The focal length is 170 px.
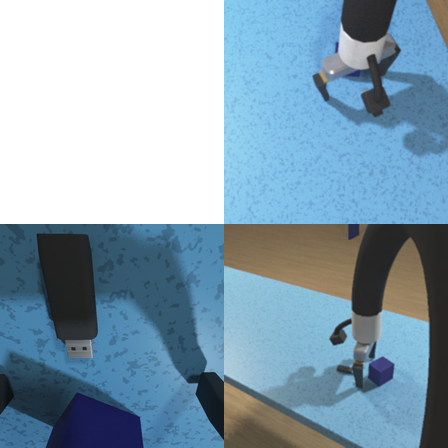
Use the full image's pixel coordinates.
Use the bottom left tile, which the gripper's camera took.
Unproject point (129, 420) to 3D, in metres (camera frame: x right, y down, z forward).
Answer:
(0.012, 0.055, 0.107)

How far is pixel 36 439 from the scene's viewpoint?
13.0cm

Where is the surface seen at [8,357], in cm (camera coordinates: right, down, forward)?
(-5.5, 1.1, 9.4)

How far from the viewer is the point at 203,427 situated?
0.118 meters

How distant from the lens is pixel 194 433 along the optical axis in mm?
122

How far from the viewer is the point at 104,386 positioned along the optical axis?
0.101 metres

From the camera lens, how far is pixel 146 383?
0.325ft

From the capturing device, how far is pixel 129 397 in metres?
0.105

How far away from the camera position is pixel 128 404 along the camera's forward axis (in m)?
0.109

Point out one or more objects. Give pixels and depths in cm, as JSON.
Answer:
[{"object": "USB stick", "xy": [70, 290], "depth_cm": 6.4}]

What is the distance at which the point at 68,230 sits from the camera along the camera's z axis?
0.064 metres
